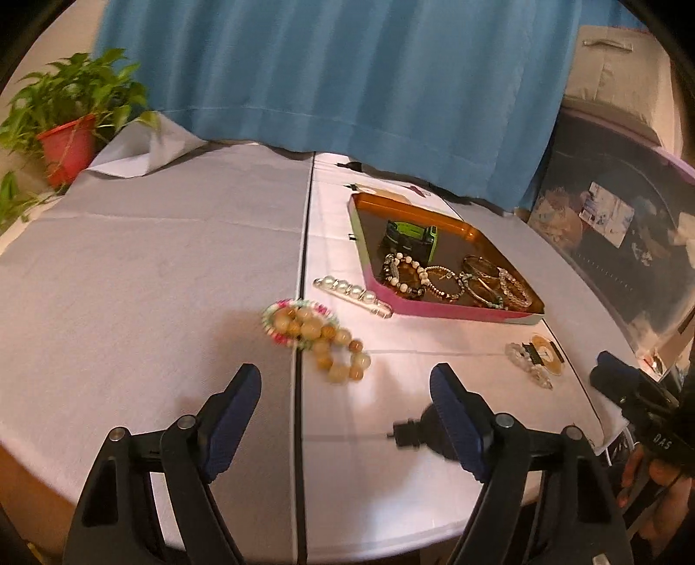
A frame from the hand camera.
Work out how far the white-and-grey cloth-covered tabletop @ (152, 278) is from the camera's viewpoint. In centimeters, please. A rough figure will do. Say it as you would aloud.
Nineteen centimetres
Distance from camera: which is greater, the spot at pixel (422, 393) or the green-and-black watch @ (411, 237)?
The green-and-black watch @ (411, 237)
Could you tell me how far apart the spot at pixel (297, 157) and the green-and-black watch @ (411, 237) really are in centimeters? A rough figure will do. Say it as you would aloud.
Forty-two centimetres
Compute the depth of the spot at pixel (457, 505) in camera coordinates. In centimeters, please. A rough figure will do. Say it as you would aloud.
Eleven centimetres
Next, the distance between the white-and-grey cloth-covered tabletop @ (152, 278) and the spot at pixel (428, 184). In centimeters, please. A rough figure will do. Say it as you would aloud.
Sixty-seven centimetres
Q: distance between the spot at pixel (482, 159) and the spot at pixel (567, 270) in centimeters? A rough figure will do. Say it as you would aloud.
Thirty-four centimetres
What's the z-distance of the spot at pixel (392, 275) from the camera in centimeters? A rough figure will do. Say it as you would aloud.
Twenty-eight centimetres
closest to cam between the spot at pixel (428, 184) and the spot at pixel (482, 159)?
The spot at pixel (482, 159)
